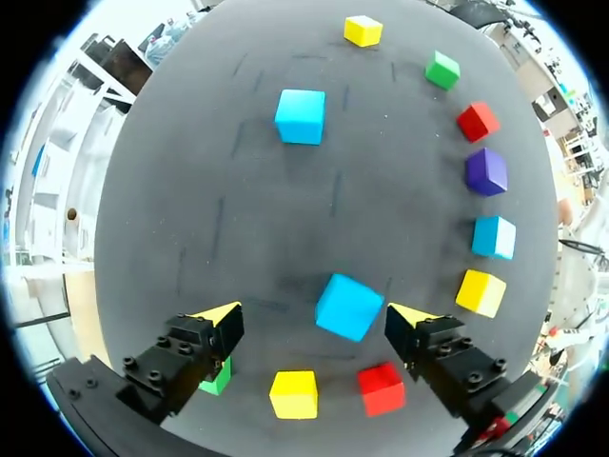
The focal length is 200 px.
Q: How far away does pixel (204, 343) sit from the point where this was shot?
A: Roughly 0.060 m.
Q: What's the camera's distance to pixel (290, 377)?
A: Roughly 0.124 m.
Q: Which sits in front relative to the camera, pixel (164, 285) or pixel (315, 112)?
A: Pixel (315, 112).
Q: Has pixel (322, 108) got more than 0.2 m of space between it and the camera? Yes or no?
A: No.
Q: What's the distance from my viewpoint to pixel (397, 358)?
A: Roughly 0.130 m.
Q: What's the depth to pixel (285, 84)?
A: Roughly 0.144 m.
